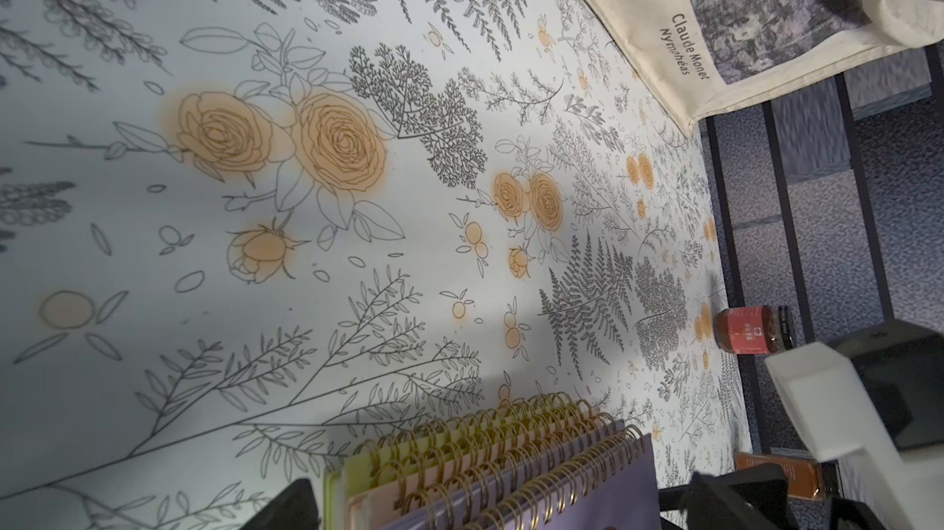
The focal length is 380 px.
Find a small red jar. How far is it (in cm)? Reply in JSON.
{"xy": [752, 330], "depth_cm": 50.3}
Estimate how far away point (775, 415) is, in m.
0.635
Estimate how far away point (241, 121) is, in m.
0.134
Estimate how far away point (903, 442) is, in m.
0.114
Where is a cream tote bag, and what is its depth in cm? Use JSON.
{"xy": [773, 18], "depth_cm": 37.8}
